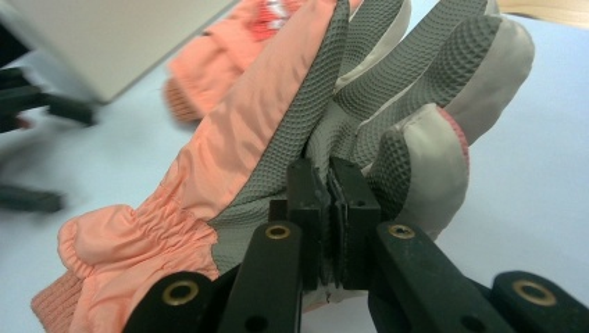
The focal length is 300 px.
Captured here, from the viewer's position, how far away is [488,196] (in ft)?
0.608

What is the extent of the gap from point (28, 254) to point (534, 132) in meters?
0.378

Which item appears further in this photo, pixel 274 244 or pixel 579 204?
pixel 579 204

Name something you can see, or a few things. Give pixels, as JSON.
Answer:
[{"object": "glove", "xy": [278, 146]}]

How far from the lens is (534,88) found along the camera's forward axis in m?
0.220

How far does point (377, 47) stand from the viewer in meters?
0.126

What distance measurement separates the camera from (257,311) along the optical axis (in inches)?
1.96

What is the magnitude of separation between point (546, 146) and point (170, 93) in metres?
0.278

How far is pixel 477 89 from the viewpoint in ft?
0.275

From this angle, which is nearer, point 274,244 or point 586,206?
point 274,244

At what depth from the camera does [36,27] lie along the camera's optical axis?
9.49 inches

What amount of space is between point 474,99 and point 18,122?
1.098 ft

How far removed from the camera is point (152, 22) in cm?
30.2

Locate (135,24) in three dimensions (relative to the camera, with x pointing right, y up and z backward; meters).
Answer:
(-0.154, 0.138, -0.291)

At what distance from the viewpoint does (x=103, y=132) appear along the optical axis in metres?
0.289

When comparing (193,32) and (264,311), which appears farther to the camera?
(193,32)

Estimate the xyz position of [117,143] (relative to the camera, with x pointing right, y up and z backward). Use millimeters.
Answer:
(-163, 21, -277)

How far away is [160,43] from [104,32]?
5.4 cm
